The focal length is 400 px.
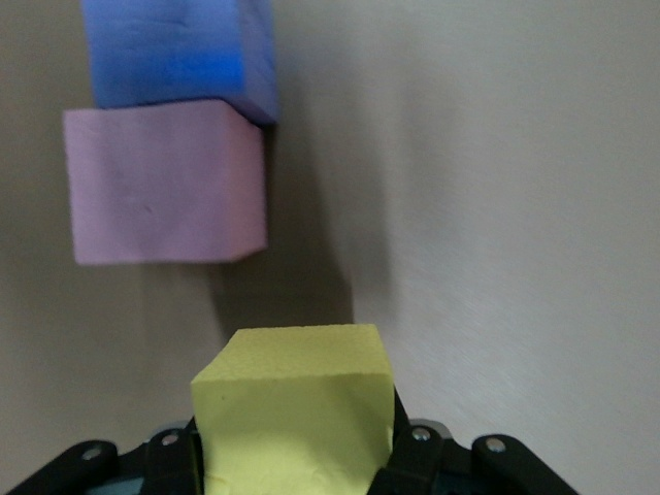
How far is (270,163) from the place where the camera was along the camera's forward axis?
0.205 meters

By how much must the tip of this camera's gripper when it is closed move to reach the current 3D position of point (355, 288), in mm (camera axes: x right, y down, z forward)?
(23, -39, 45)

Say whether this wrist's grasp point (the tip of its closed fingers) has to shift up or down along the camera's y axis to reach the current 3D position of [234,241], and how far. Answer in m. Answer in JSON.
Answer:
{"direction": "up", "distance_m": 0.063}

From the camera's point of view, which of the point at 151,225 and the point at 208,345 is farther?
the point at 208,345

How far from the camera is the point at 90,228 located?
0.152 m

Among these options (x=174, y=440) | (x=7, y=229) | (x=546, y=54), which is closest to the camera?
(x=174, y=440)

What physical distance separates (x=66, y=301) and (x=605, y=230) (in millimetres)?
288

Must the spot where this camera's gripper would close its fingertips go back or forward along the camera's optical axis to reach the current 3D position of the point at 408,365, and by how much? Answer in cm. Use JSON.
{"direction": "forward", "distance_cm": 4.7}

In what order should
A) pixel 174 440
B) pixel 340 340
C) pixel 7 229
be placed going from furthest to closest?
pixel 7 229
pixel 340 340
pixel 174 440

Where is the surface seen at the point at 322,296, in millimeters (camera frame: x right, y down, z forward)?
(-5, 25, 210)

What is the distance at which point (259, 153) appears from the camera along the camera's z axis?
198mm

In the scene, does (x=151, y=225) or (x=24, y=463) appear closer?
(x=151, y=225)

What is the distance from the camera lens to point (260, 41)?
0.561 feet

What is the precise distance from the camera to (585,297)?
0.657ft

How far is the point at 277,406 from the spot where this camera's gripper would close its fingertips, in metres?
0.051

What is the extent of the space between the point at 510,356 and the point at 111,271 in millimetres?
218

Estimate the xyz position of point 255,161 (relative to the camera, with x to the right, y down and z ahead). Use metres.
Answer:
(-0.037, -0.042, 0.189)

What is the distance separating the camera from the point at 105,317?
8.67 inches

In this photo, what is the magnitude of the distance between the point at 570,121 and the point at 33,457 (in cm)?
34.7

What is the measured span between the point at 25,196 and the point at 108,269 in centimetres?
6.1

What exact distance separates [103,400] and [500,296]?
0.226 m

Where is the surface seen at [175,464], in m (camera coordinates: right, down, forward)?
(-0.039, 0.053, 0.098)

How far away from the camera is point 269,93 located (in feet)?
0.607

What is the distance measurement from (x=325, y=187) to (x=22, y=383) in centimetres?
20.8

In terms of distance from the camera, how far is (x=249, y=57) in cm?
15.2

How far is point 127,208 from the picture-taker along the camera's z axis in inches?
5.90

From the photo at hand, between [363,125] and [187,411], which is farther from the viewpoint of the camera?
[187,411]
